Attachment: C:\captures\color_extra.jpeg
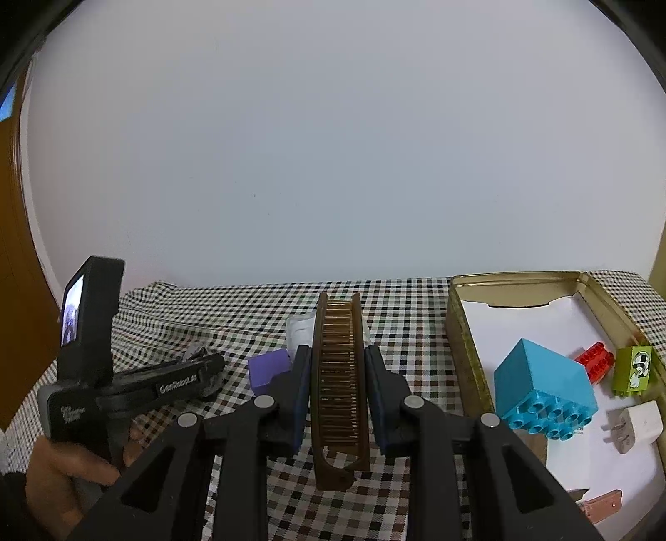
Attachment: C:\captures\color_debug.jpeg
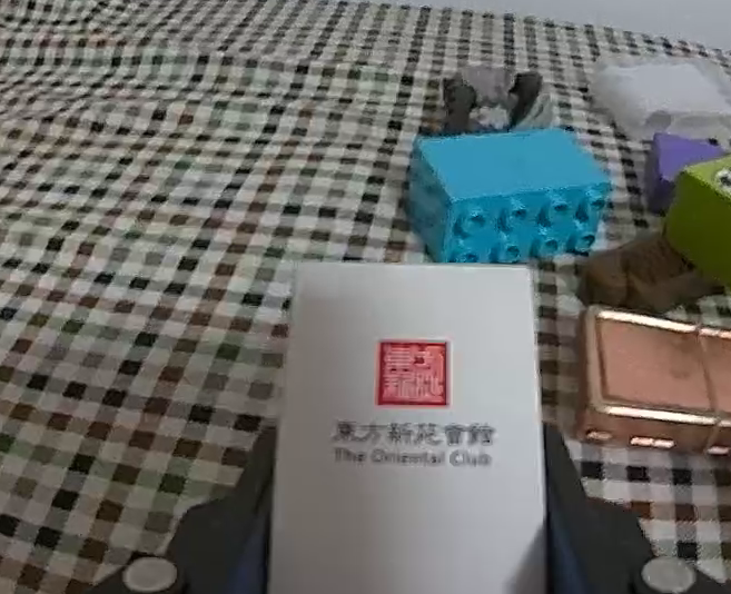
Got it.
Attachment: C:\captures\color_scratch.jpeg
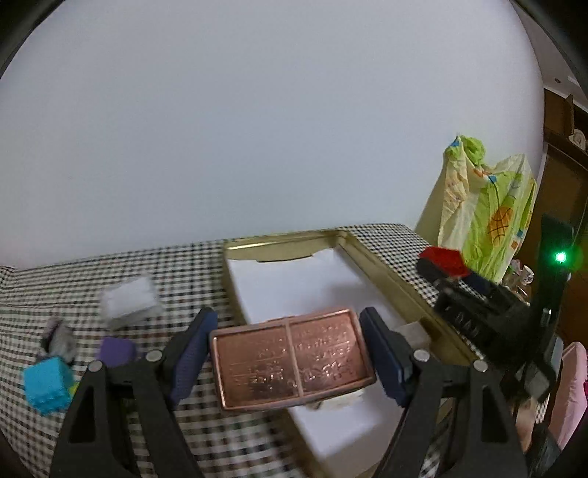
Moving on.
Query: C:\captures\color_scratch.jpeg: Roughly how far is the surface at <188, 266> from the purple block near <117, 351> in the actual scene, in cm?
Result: Approx. 16.0 centimeters.
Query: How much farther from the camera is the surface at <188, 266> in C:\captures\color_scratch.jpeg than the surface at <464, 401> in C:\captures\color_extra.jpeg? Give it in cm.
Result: 13.3 centimeters.
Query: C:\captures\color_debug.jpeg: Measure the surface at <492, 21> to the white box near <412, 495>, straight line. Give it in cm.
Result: Approx. 37.6 centimeters.
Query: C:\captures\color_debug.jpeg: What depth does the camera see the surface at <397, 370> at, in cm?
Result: Approx. 10.7 centimeters.
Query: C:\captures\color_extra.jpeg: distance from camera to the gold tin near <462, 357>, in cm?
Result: Approx. 16.7 centimeters.
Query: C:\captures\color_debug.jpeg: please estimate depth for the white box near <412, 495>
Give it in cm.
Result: Approx. 9.9 centimeters.
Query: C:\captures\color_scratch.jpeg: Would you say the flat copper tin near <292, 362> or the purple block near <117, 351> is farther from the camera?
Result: The purple block.
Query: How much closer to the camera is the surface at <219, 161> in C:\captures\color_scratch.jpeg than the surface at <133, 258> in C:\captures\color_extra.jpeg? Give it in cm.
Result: 14.4 centimeters.
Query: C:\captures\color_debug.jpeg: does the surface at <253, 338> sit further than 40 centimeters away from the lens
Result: No.
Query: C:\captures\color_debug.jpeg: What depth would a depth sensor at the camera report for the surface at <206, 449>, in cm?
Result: Approx. 18.2 centimeters.
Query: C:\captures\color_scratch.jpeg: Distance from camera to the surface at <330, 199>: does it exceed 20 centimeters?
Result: Yes.
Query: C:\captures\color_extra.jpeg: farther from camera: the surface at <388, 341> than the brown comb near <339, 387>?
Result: Yes.
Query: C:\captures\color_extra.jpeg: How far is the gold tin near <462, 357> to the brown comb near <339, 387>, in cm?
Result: Approx. 11.2 centimeters.
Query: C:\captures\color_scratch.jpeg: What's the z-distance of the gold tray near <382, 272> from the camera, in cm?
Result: Approx. 28.7 centimeters.
